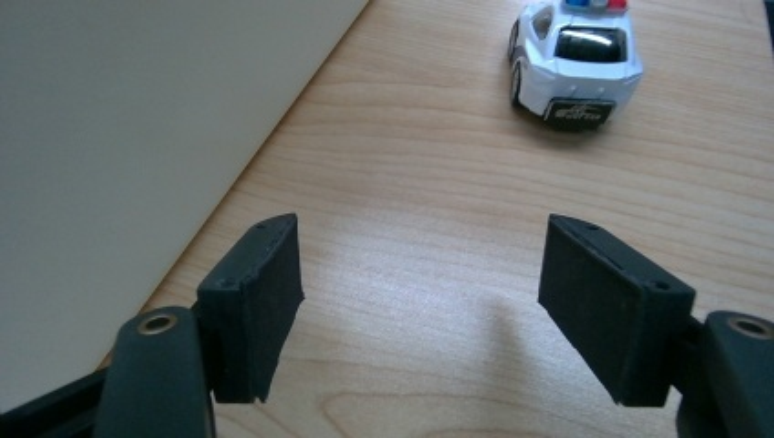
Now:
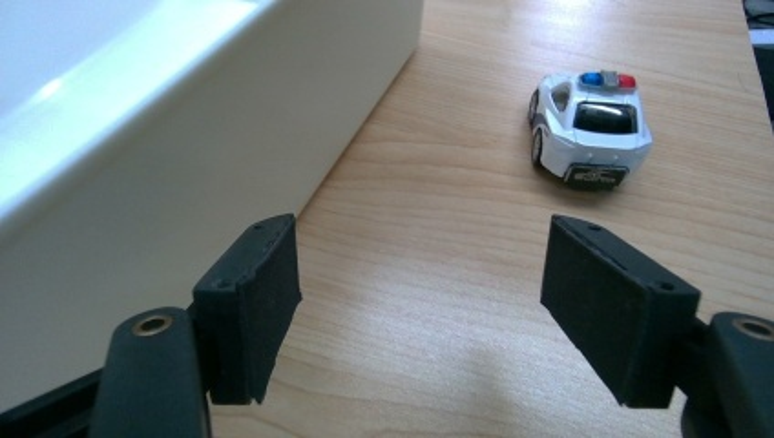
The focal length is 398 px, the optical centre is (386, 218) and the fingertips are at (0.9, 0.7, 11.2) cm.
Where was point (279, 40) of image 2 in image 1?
out of view
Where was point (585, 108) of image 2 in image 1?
[568, 36]
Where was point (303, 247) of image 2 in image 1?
[256, 198]
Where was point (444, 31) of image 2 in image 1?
out of view
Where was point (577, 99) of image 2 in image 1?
[560, 24]
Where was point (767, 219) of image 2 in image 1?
[765, 159]
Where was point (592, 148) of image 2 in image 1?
[575, 79]
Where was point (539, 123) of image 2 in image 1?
[518, 56]
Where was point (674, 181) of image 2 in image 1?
[666, 120]
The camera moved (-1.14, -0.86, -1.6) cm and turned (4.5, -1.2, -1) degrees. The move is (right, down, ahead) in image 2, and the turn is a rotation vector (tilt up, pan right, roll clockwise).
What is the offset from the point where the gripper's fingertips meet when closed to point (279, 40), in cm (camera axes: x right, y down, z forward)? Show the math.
Same point in image 1: out of view, so can't triangulate
Estimated depth ≈ 10.9 cm
Right of the camera = (x − centre x) × depth ÷ focal length = (279 − 386) × 10.9 ÷ 398 = -2.9 cm
Down from the camera = (y − centre y) × depth ÷ focal length = (40 − 218) × 10.9 ÷ 398 = -4.9 cm
From the fingertips = (right, down, depth) − fingertips = (-2.9, -4.9, 10.9) − (0.9, 0.7, 11.2) = (-3.8, -5.6, -0.3) cm
Between the fingers? no
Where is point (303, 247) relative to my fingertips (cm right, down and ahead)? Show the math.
Same point in image 1: (256, 198)
Lens distortion: small
With the camera's turn undone = (256, 198) rotated by (-4.5, 1.2, 1) degrees = (265, 227)
Shift in x = 265 − 303 = -38 px
Pixels from centre = 265 − 386 = -121 px
Depth = (focal length × move right − pixels from centre × move ahead) ÷ shift = (398 × (-1.14) − (-121) × (-1.6)) ÷ (-38) = (-453.72 − 193.6) ÷ (-38) = -647.32 ÷ (-38) = 17.0 cm
Right of the camera = (x − centre x) × depth ÷ focal length = (303 − 386) × 17.0 ÷ 398 = -3.5 cm
Down from the camera = (y − centre y) × depth ÷ focal length = (247 − 218) × 17.0 ÷ 398 = 1.2 cm
From the fingertips = (right, down, depth) − fingertips = (-3.5, 1.2, 17.0) − (0.9, 0.7, 11.2) = (-4.4, 0.5, 5.8) cm
Between the fingers? no
